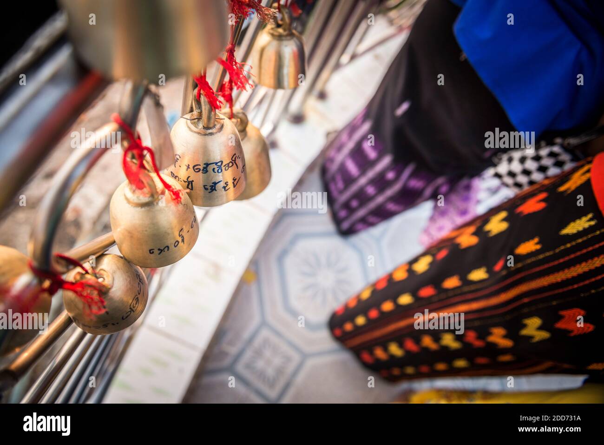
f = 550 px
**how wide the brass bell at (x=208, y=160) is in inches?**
2.5 inches or so.

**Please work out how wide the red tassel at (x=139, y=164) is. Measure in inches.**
I'd say 1.0 inches.

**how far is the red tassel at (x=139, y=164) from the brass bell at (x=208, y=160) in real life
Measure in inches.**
Just about 3.0 inches.

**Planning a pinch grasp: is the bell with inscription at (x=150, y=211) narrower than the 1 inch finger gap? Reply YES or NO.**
NO

